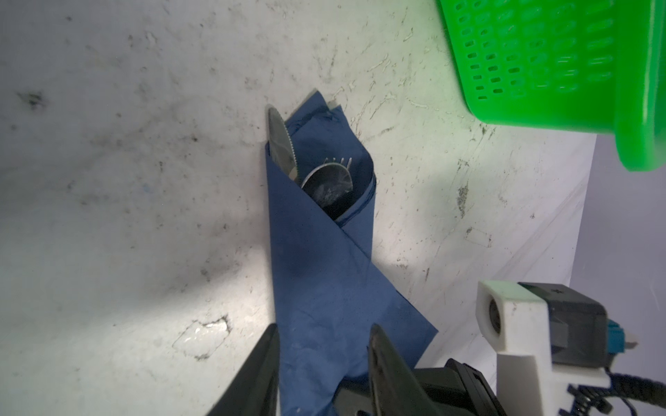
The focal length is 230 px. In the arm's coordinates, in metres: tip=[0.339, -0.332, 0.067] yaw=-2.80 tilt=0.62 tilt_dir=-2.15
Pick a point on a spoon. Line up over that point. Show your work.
Spoon: pixel (326, 184)
Spot straight below the gripper: (287, 295)
Gap right in the picture: about 0.023 m
Gap up in the picture: about 0.058 m
Picture right, in the arm's axes = (cos(yaw), sin(yaw)) = (cos(-2.80), sin(-2.80)) = (-0.942, -0.335)
Picture up, in the arm's axes = (-sin(yaw), cos(yaw)) = (0.335, -0.942)
Move = gap right * picture right + gap up * picture up = 0.023 * (-0.942, -0.335) + 0.058 * (0.335, -0.942) = (-0.002, -0.062) m
Target = tip + move = (0.339, -0.332) + (-0.002, -0.062) = (0.337, -0.394) m
Length of the move = sqrt((-0.002)^2 + (-0.062)^2) = 0.062 m
Already lined up (within 0.02 m)? 0.062 >= 0.02, so no
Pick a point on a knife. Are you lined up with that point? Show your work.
Knife: pixel (279, 140)
Spot straight below the gripper: (287, 295)
Gap right in the picture: about -0.004 m
Gap up in the picture: about 0.079 m
Picture right, in the arm's axes = (cos(yaw), sin(yaw)) = (cos(-2.80), sin(-2.80)) = (-0.942, -0.335)
Picture up, in the arm's axes = (-sin(yaw), cos(yaw)) = (0.335, -0.942)
Move = gap right * picture right + gap up * picture up = -0.004 * (-0.942, -0.335) + 0.079 * (0.335, -0.942) = (0.030, -0.073) m
Target = tip + move = (0.339, -0.332) + (0.030, -0.073) = (0.369, -0.405) m
Length of the move = sqrt(0.030^2 + (-0.073)^2) = 0.079 m
Lined up (within 0.02 m)? 0.079 >= 0.02, so no
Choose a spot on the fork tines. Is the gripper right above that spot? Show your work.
Fork tines: pixel (339, 161)
Spot straight below the gripper: (287, 295)
Gap right in the picture: about 0.034 m
Gap up in the picture: about 0.071 m
Picture right, in the arm's axes = (cos(yaw), sin(yaw)) = (cos(-2.80), sin(-2.80)) = (-0.942, -0.335)
Picture up, in the arm's axes = (-sin(yaw), cos(yaw)) = (0.335, -0.942)
Move = gap right * picture right + gap up * picture up = 0.034 * (-0.942, -0.335) + 0.071 * (0.335, -0.942) = (-0.008, -0.078) m
Target = tip + move = (0.339, -0.332) + (-0.008, -0.078) = (0.331, -0.410) m
Length of the move = sqrt((-0.008)^2 + (-0.078)^2) = 0.078 m
Lined up (within 0.02 m)? 0.078 >= 0.02, so no
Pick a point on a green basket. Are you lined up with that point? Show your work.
Green basket: pixel (540, 71)
Spot straight below the gripper: (287, 295)
Gap right in the picture: about 0.131 m
Gap up in the picture: about 0.117 m
Picture right, in the arm's axes = (cos(yaw), sin(yaw)) = (cos(-2.80), sin(-2.80)) = (-0.942, -0.335)
Picture up, in the arm's axes = (-sin(yaw), cos(yaw)) = (0.335, -0.942)
Move = gap right * picture right + gap up * picture up = 0.131 * (-0.942, -0.335) + 0.117 * (0.335, -0.942) = (-0.084, -0.154) m
Target = tip + move = (0.339, -0.332) + (-0.084, -0.154) = (0.255, -0.486) m
Length of the move = sqrt((-0.084)^2 + (-0.154)^2) = 0.175 m
Lined up (within 0.02 m)? 0.175 >= 0.02, so no
